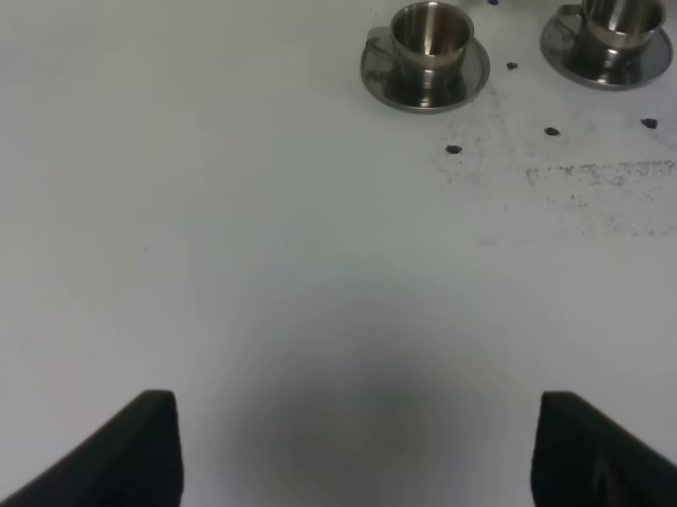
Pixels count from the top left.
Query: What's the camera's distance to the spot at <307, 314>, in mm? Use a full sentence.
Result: The camera is separated from the spot at <307, 314> by 366 mm.
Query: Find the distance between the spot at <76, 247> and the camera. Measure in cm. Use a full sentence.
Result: The depth of the spot at <76, 247> is 39.1 cm.
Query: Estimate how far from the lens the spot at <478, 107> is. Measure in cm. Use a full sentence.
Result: The spot at <478, 107> appears at a camera distance of 44.9 cm.
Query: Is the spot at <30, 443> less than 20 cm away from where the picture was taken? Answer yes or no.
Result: No
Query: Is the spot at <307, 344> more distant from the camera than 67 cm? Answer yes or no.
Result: No
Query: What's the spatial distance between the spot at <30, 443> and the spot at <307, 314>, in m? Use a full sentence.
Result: distance from the spot at <30, 443> to the spot at <307, 314> is roughly 0.156 m
